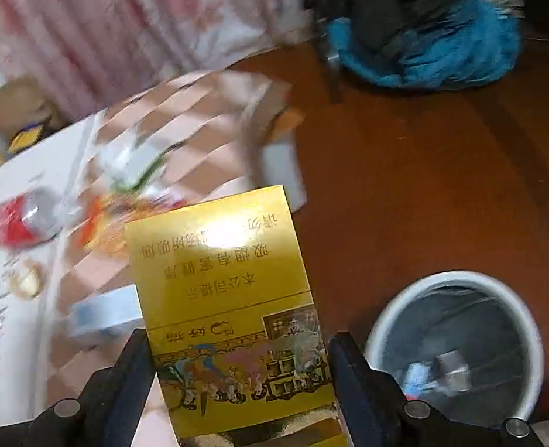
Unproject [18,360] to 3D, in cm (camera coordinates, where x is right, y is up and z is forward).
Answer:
(-29.5, -15.7, 31.9)

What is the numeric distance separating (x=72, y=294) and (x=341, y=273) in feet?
1.80

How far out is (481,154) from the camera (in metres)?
0.83

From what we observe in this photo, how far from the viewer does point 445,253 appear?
732 mm

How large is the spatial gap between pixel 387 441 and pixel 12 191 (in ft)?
1.97

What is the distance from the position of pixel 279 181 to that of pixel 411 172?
0.36 meters

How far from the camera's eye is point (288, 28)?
112.7cm

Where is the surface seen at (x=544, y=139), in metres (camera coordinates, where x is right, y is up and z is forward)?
(0.788, 0.253, 0.813)

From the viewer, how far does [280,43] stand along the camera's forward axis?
3.884 feet

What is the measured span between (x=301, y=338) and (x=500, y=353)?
19.89 inches

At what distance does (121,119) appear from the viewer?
1.545ft

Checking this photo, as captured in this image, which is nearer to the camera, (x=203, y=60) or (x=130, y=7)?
(x=130, y=7)

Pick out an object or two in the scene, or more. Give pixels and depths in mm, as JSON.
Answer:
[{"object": "yellow cigarette box", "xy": [232, 309], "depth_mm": 107}, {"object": "white round trash bin", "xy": [454, 350], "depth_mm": 551}, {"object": "white carton", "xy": [103, 313], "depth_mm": 293}]

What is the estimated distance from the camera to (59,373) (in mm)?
303

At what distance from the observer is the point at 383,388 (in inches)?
3.13

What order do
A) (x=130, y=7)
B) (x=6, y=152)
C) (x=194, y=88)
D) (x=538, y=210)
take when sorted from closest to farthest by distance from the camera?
(x=194, y=88) < (x=538, y=210) < (x=130, y=7) < (x=6, y=152)

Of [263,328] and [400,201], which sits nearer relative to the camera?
[263,328]

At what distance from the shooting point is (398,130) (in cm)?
91.4
